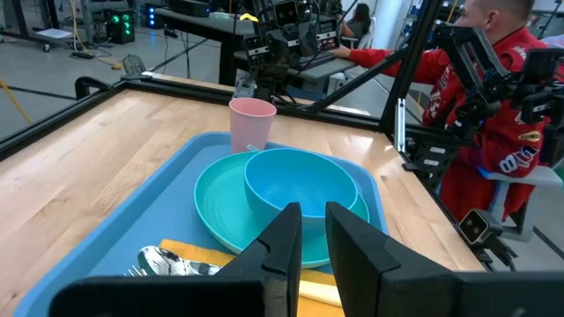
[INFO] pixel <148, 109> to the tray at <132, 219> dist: 38.8 cm.
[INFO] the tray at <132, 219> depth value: 37.3 cm.
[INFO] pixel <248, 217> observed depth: 40.0 cm.
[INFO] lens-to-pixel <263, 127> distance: 49.3 cm.
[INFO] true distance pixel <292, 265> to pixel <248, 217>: 34.4 cm.
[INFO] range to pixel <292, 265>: 6.5 cm.
